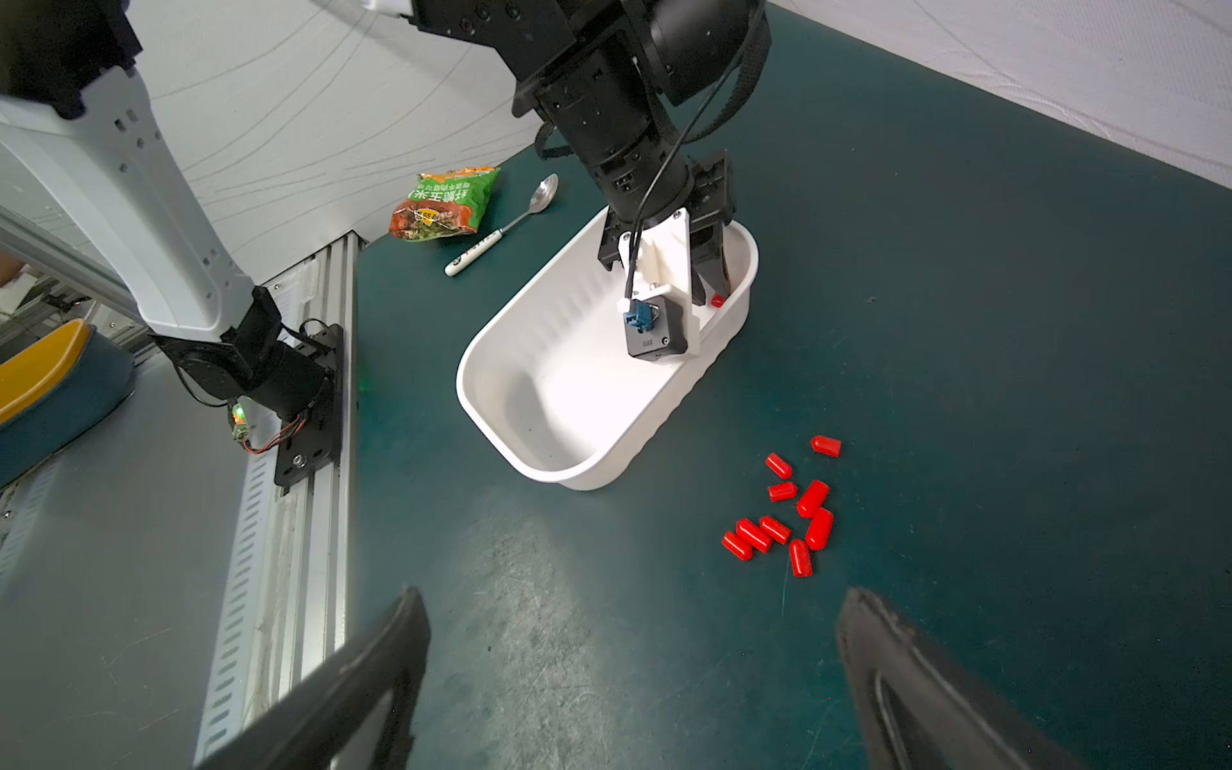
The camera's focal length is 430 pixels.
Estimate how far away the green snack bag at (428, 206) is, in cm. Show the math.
True span ≈ 12.7 cm
Edge pixels: (395, 210), (489, 199)
Apparent span = sqrt((489 - 395)^2 + (210 - 199)^2) = 95 px
Depth = focal length * true span / apparent span = 430 * 12.7 / 95 = 57.5 cm
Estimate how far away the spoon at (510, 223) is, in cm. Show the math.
True span ≈ 18.5 cm
Edge pixels: (451, 276), (557, 182)
Apparent span = sqrt((557 - 451)^2 + (276 - 182)^2) = 142 px
Depth = focal length * true span / apparent span = 430 * 18.5 / 142 = 56.0 cm
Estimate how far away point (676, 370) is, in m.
0.32
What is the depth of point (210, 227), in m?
0.35
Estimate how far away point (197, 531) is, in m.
0.46
